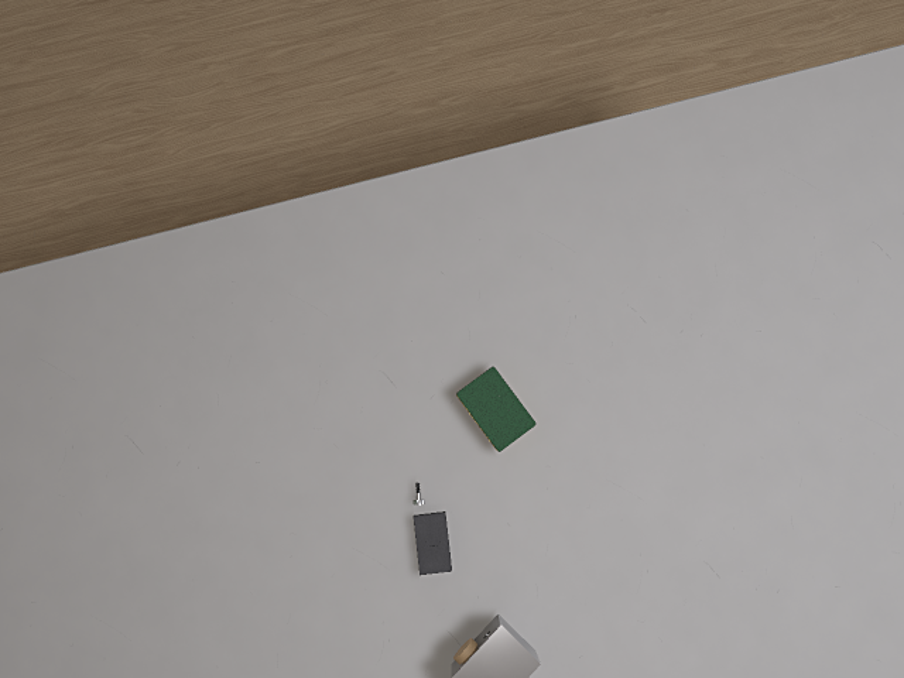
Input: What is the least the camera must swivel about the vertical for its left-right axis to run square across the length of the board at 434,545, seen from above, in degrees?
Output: 6°
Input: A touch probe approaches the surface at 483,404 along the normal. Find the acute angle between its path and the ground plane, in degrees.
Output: 90°
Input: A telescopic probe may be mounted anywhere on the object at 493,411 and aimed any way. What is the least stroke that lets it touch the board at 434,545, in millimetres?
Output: 98mm
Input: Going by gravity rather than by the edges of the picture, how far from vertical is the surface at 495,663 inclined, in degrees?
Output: 90°
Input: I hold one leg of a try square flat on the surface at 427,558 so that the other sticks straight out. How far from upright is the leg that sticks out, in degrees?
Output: 0°
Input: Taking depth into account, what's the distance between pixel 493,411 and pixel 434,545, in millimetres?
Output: 179mm
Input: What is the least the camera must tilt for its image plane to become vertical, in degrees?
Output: 83°
